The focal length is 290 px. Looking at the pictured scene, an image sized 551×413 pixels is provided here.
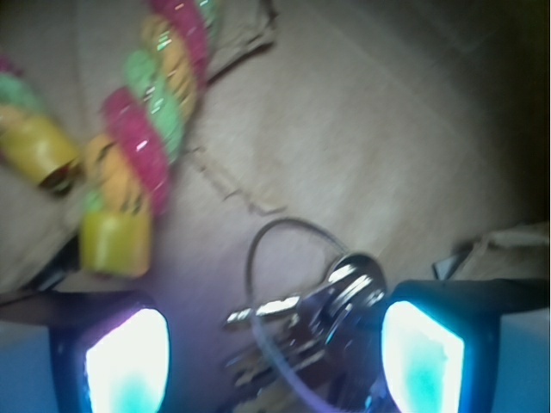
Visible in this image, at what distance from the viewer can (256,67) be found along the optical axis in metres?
0.082

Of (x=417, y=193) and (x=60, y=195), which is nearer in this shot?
(x=60, y=195)

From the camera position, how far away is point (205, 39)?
0.211ft

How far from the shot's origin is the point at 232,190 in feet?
0.260

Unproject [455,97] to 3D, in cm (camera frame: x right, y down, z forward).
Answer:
(6.7, -3.9, 9.4)

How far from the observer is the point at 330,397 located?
0.270 ft

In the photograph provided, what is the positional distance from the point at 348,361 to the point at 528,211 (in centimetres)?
9.2

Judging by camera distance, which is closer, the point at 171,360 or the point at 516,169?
the point at 171,360

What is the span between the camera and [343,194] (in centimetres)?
8.8

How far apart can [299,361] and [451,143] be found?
0.089m

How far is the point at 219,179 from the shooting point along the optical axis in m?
0.078

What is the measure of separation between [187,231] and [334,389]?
0.063 meters

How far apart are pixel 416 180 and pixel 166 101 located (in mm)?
81

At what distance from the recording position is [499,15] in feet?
0.261

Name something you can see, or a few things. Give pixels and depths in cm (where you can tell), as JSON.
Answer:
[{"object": "silver keys", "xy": [323, 315], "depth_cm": 8.1}, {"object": "multicoloured twisted rope toy", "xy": [141, 138]}]

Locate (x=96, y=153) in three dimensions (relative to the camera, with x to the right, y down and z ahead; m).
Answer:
(-0.031, -0.011, 0.051)

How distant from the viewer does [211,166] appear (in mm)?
78
